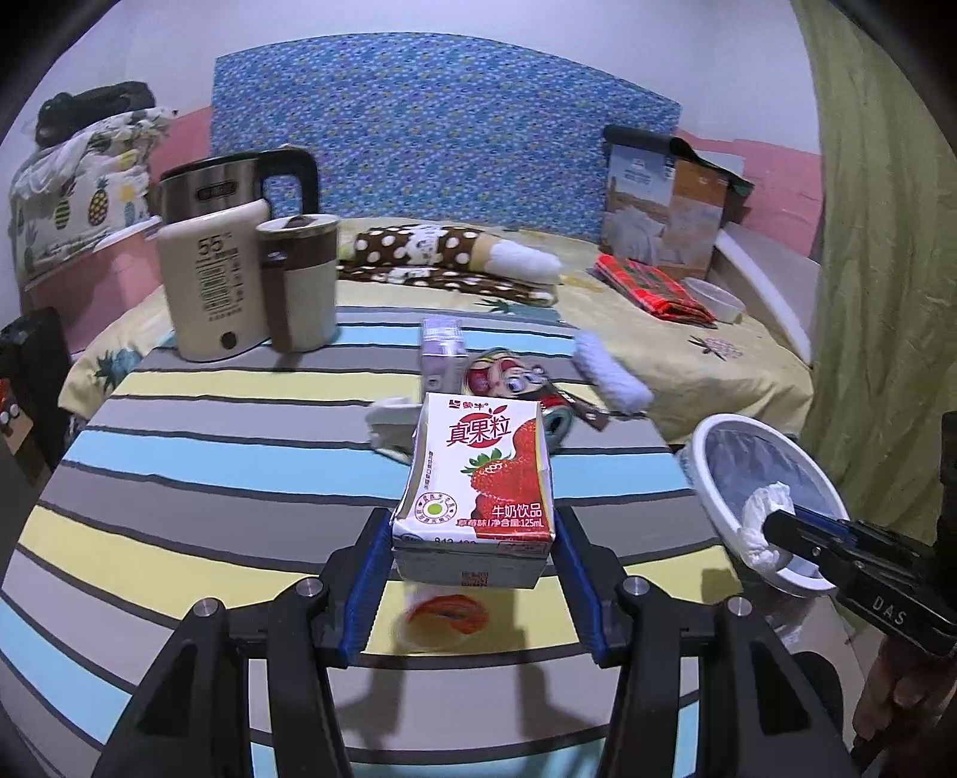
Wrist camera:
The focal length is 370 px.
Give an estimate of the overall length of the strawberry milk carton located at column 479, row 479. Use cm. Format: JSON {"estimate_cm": 7.0}
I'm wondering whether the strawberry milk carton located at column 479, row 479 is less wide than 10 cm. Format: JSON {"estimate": true}
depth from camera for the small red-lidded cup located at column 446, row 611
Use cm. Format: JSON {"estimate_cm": 14.5}
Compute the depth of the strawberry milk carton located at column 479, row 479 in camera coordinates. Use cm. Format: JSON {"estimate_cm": 11.9}
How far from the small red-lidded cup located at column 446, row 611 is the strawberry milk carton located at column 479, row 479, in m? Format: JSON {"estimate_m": 0.070}
